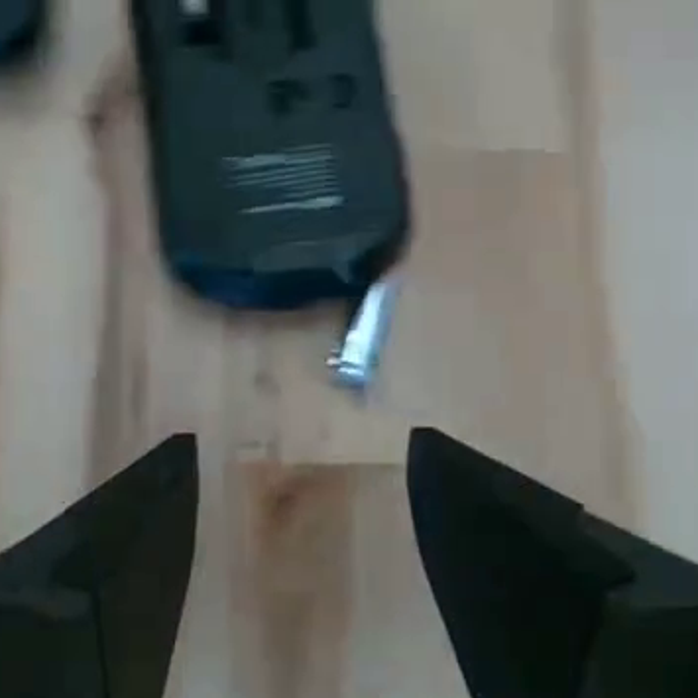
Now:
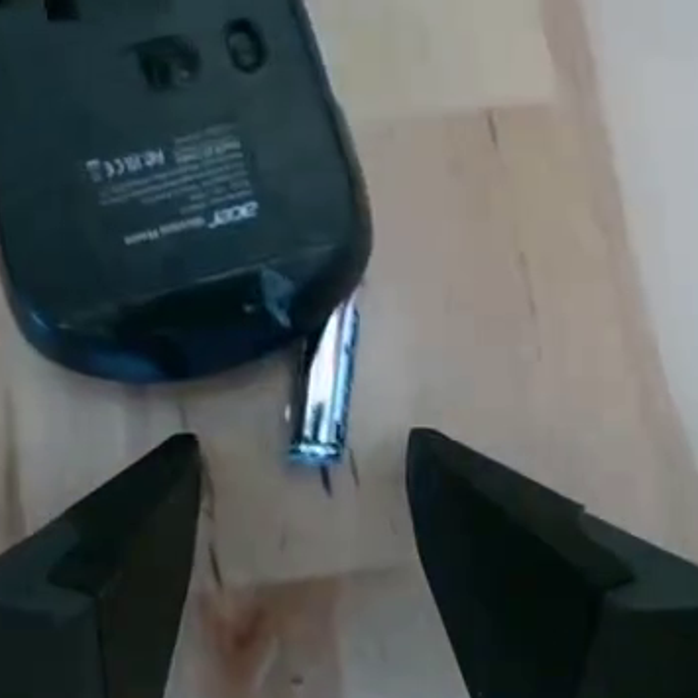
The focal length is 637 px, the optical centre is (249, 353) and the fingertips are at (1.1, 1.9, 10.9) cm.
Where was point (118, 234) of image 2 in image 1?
[240, 207]
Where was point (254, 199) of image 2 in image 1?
[337, 194]
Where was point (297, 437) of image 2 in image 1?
[342, 362]
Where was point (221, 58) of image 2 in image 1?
[324, 98]
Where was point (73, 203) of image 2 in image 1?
[213, 183]
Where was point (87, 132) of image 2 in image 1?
[228, 137]
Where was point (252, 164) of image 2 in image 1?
[338, 171]
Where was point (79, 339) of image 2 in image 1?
[207, 276]
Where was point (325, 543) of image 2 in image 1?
[353, 441]
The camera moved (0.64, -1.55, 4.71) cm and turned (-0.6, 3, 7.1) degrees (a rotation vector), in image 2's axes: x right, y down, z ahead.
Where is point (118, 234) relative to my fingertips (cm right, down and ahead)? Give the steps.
In image 1: (240, 207)
Lens distortion: small
Without the rotation = (240, 207) rotated by (0.6, -3, -7.1) degrees = (188, 204)
Shift in x = 188 - 118 = 70 px
Pixels from centre = 188 - 249 = -61 px
Depth = (focal length * move right - pixels from centre * move ahead) / shift = (637 * 0.64 - (-61) * 4.71) / 70 = (407.68 - (-287.31)) / 70 = 694.99 / 70 = 9.9 cm
Right of the camera = (x - centre x) * depth / focal length = (118 - 249) * 9.9 / 637 = -2.0 cm
Down from the camera = (y - centre y) * depth / focal length = (234 - 353) * 9.9 / 637 = -1.8 cm
From the fingertips = (right, down, depth) - fingertips = (-2.0, -1.8, 9.9) - (1.1, 1.9, 10.9) = (-3.1, -3.7, -1.0) cm
Between the fingers? no
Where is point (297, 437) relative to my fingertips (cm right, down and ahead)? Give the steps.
In image 1: (342, 362)
Lens distortion: small
Without the rotation = (342, 362) rotated by (0.6, -3, -7.1) degrees = (308, 346)
Shift in y = 346 - 437 = -91 px
Pixels from centre = 346 - 353 = -7 px
Depth = (focal length * move down - pixels from centre * move ahead) / shift = (637 * (-1.55) - (-7) * 4.71) / (-91) = (-987.35 - (-32.97)) / (-91) = -954.38 / (-91) = 10.5 cm
Right of the camera = (x - centre x) * depth / focal length = (297 - 249) * 10.5 / 637 = 0.8 cm
Down from the camera = (y - centre y) * depth / focal length = (437 - 353) * 10.5 / 637 = 1.4 cm
From the fingertips = (right, down, depth) - fingertips = (0.8, 1.4, 10.5) - (1.1, 1.9, 10.9) = (-0.3, -0.5, -0.4) cm
Between the fingers? yes
